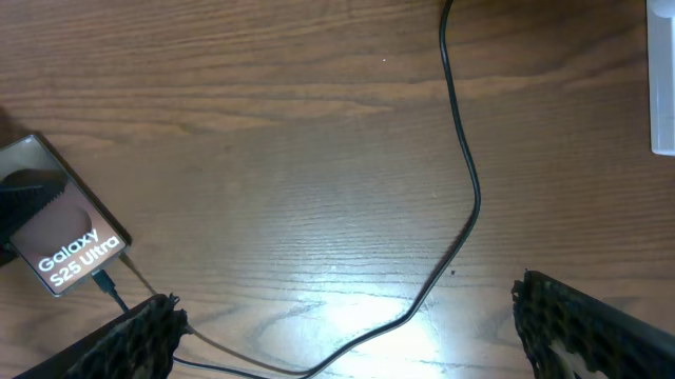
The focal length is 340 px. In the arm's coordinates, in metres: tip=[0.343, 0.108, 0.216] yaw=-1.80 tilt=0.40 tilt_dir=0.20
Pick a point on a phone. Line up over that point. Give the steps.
Phone: at (71, 238)
Going straight down, the gripper lands at: (378, 209)
Gap right in the picture ~ -0.329 m
Gap up in the picture ~ -0.039 m
Picture right, in the arm's axes = (cos(yaw), sin(yaw)) = (cos(-1.80), sin(-1.80)) = (-0.227, -0.974)
Picture up, in the arm's axes = (-sin(yaw), cos(yaw)) = (0.974, -0.227)
Move = gap right * picture right + gap up * picture up = -0.329 * (-0.227, -0.974) + (-0.039) * (0.974, -0.227) = (0.037, 0.329) m
Goal = tip + move = (0.343, 0.108) + (0.037, 0.329) = (0.380, 0.437) m
Length of the move = sqrt(0.037**2 + 0.329**2) = 0.331 m
Lined up to begin with (within 0.02 m)? 0.331 >= 0.02, so no
